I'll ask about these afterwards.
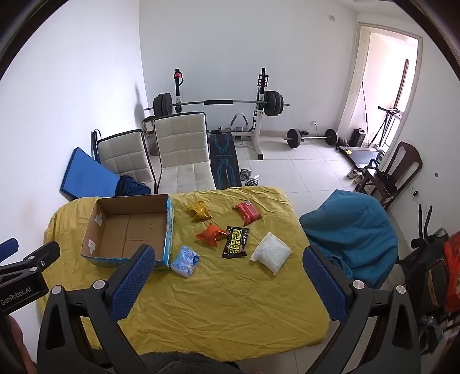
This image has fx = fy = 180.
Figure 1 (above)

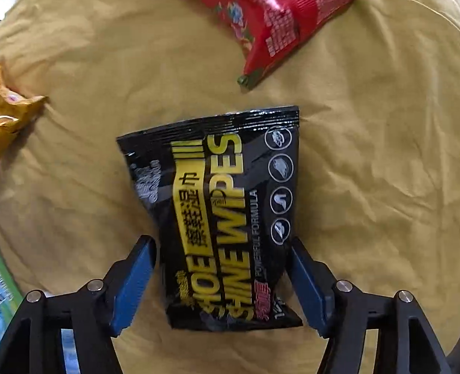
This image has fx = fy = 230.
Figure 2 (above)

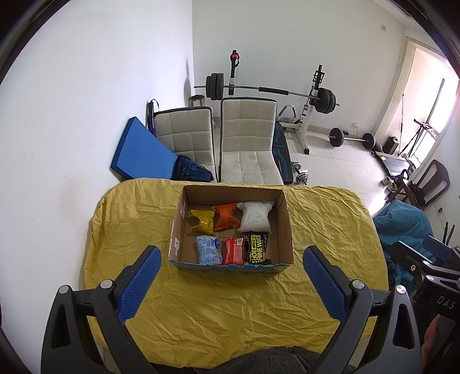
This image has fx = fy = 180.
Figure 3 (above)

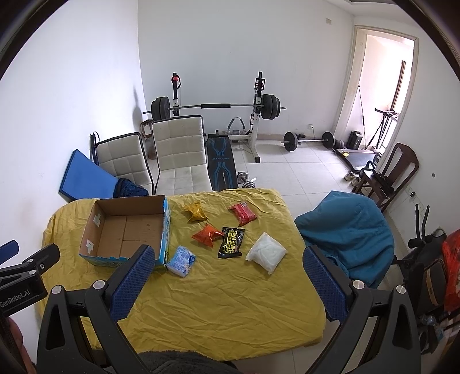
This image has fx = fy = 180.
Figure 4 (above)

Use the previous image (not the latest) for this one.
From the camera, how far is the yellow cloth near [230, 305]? Judging by eye, the yellow cloth near [230, 305] is 449 millimeters from the camera.
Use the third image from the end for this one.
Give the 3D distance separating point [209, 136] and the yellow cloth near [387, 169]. The real-world distance between point [209, 136] and the yellow cloth near [387, 169] is approximately 86 millimeters.
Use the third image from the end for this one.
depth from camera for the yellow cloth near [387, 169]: The camera is separated from the yellow cloth near [387, 169] by 92 millimeters.
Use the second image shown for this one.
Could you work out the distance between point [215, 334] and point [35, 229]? A string stretched from point [215, 334] to point [35, 229] would measure 152 millimeters.
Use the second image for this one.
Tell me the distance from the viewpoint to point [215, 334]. Seen from the camera, point [215, 334] lies at a depth of 127 millimeters.
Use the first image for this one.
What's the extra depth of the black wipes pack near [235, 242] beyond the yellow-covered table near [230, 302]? The front-to-back separation from the yellow-covered table near [230, 302] back to the black wipes pack near [235, 242] is 134 millimeters.
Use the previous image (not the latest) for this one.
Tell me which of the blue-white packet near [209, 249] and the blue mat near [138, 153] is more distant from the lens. Of the blue-white packet near [209, 249] and the blue mat near [138, 153], the more remote from the camera is the blue mat.
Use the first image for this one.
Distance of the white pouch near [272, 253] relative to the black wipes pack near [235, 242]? The distance separating the black wipes pack near [235, 242] and the white pouch near [272, 253] is roughly 138 millimeters.
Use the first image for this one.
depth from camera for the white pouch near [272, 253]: The white pouch near [272, 253] has a depth from the camera of 537 millimeters.
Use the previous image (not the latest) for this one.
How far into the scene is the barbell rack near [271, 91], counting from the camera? The barbell rack near [271, 91] sits 1637 millimeters from the camera.
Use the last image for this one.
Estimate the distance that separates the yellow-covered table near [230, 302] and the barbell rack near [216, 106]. Measured point to point, the yellow-covered table near [230, 302] and the barbell rack near [216, 106] are 1896 millimeters apart.
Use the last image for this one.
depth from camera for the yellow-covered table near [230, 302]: The yellow-covered table near [230, 302] is at a depth of 485 millimeters.
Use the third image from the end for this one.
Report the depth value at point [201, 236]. In camera coordinates, point [201, 236] has a depth of 96 millimeters.
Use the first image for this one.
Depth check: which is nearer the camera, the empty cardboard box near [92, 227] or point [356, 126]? Comparing how far the empty cardboard box near [92, 227] and point [356, 126] are from the camera, the nearer is the empty cardboard box near [92, 227].
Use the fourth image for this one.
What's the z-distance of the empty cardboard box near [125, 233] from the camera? From the lens, the empty cardboard box near [125, 233] is about 622 millimeters away.
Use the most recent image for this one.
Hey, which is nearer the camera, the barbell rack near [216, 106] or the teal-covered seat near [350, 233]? Of the teal-covered seat near [350, 233] and the barbell rack near [216, 106], the one nearer the lens is the teal-covered seat.
